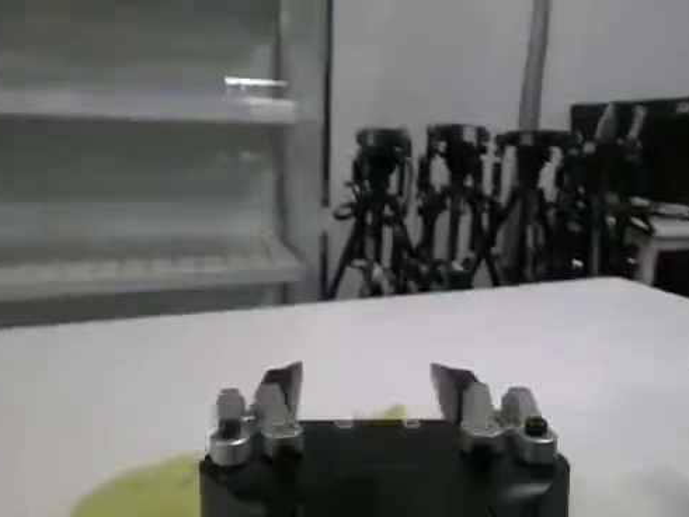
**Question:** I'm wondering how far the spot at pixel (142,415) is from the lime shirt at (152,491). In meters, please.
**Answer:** Somewhere around 0.097 m.

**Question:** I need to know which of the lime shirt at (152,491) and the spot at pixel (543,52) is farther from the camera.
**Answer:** I'd go with the spot at pixel (543,52).

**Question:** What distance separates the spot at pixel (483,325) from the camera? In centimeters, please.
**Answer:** That's 59.3 cm.

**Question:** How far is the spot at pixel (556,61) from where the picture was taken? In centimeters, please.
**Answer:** About 186.6 cm from the camera.

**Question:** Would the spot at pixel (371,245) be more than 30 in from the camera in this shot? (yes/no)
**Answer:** yes

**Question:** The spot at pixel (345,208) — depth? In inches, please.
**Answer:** Estimated at 55.3 in.

